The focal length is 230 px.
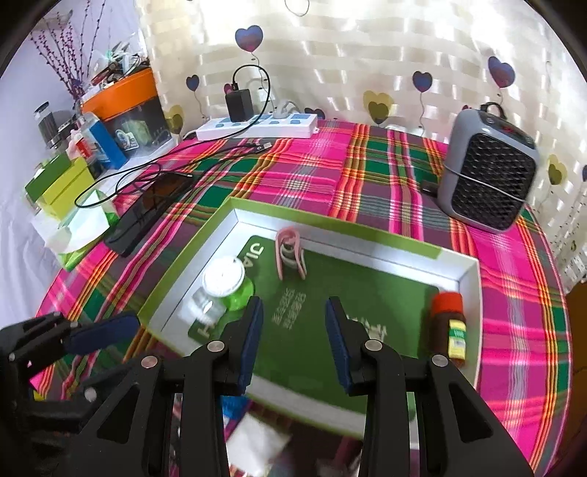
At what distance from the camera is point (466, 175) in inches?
6.66

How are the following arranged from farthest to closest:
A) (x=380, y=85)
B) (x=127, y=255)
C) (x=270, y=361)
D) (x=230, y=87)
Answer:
1. (x=230, y=87)
2. (x=380, y=85)
3. (x=127, y=255)
4. (x=270, y=361)

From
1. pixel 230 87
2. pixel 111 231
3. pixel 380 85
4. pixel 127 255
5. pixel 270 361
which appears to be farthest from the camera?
pixel 230 87

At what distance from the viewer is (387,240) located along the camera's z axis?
0.17 metres

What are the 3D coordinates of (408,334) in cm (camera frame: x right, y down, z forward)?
(8.9, 6.7, 14.6)

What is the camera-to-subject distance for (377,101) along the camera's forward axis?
0.36 meters

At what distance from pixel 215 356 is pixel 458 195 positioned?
0.25m

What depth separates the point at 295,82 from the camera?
37.5 centimetres

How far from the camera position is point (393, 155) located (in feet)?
1.04

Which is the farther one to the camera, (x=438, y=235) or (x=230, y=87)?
(x=230, y=87)

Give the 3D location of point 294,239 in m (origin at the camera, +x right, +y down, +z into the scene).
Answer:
(0.003, -0.006, 0.194)

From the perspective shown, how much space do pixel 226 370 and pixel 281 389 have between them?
0.09 m

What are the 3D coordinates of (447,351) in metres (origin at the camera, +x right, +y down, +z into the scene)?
(0.099, 0.067, 0.107)

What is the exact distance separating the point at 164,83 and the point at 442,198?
555 millimetres

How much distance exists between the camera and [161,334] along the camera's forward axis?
161 millimetres

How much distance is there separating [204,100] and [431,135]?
1.785ft

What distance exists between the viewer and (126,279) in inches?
8.10

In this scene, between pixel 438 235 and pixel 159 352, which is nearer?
pixel 159 352

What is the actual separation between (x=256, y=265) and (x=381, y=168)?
225 millimetres

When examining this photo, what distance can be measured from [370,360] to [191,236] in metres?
0.22

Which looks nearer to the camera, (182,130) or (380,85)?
(380,85)

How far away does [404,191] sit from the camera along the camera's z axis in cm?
24.4

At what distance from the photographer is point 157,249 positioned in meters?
0.23
